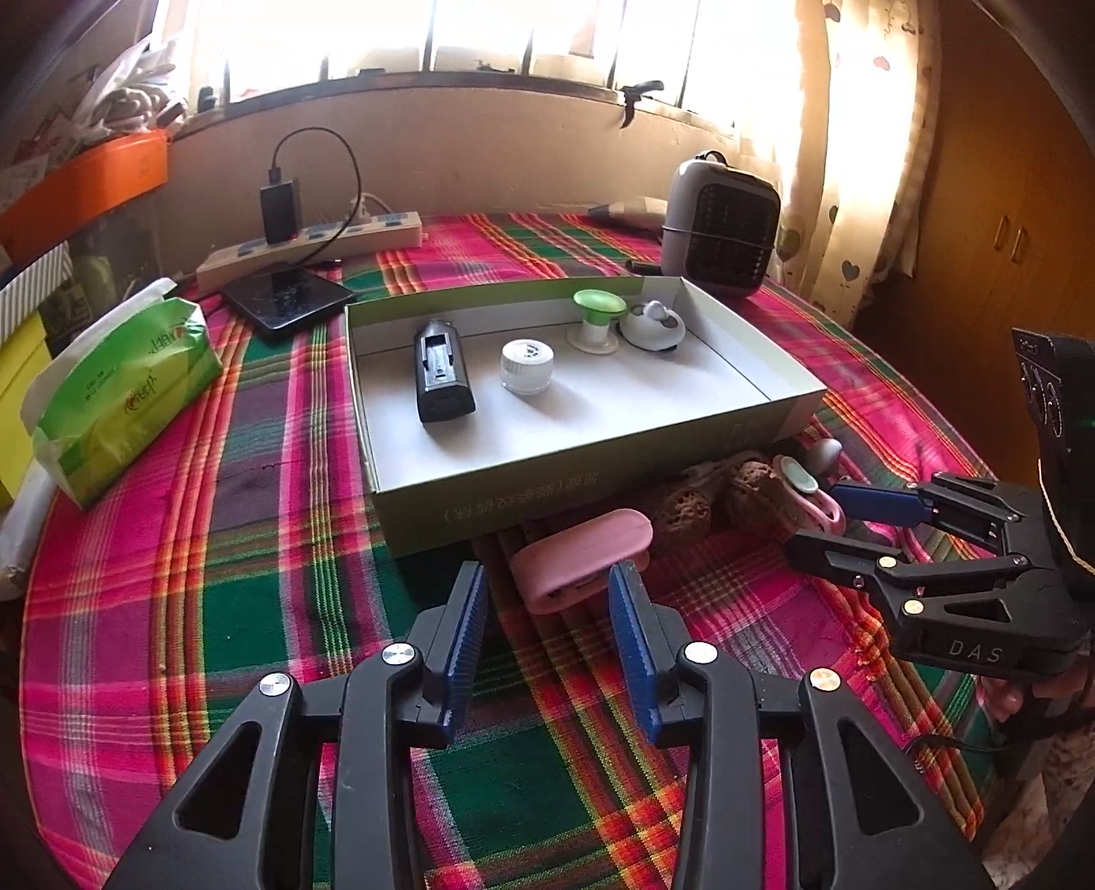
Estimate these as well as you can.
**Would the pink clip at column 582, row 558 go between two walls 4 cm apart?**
yes

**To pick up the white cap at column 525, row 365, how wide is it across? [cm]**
2.7 cm or so.

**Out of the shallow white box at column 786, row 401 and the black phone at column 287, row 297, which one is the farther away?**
The more distant is the black phone.

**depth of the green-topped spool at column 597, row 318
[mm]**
244 mm or so.

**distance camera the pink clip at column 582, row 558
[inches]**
5.1 in.

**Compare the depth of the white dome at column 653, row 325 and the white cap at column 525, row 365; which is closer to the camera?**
The white cap is the nearer one.

